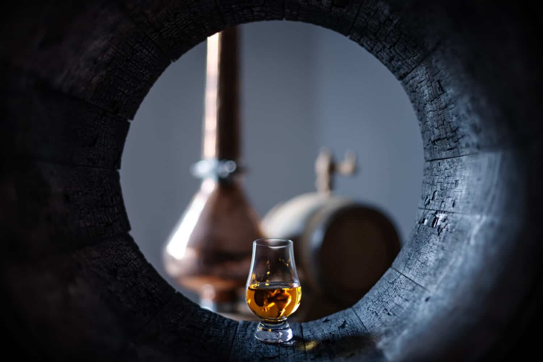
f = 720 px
Tell me how far into the scene the wooden barrel in background near x=333, y=249 sits, measured from the camera. Measure in mm. Number only.
1239

Find the distance between the glencairn whisky glass and the camera. Measure in mm. Number only.
806

In this picture, how far from the camera is the spot at pixel x=443, y=205, in mm? Number only.
746

